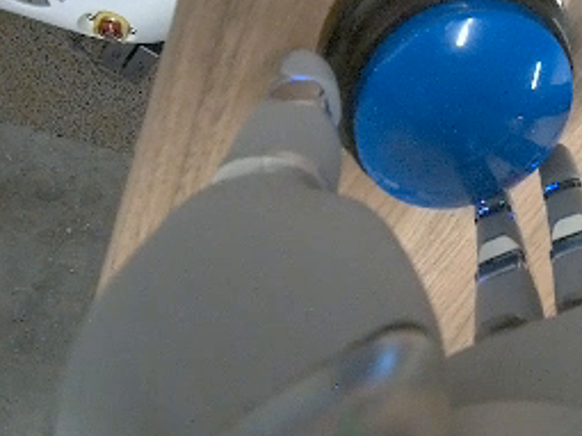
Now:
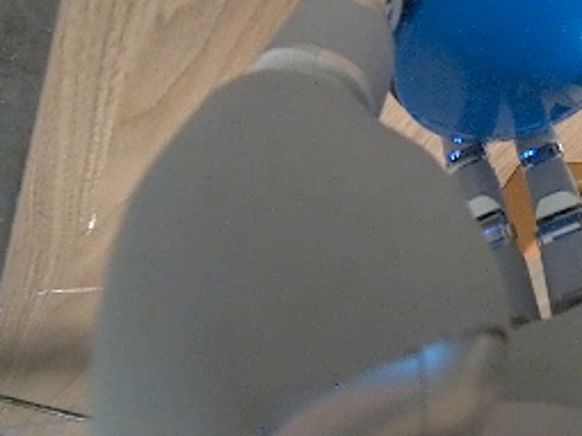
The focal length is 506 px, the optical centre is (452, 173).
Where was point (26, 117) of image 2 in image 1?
[91, 284]
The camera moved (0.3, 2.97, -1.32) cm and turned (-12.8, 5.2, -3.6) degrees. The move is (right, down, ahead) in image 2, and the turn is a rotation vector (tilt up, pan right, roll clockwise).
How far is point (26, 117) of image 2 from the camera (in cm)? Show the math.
In image 1: (91, 284)
Lens distortion: small, but non-square pixels can throw off triangulation
Depth ≈ 91.2 cm
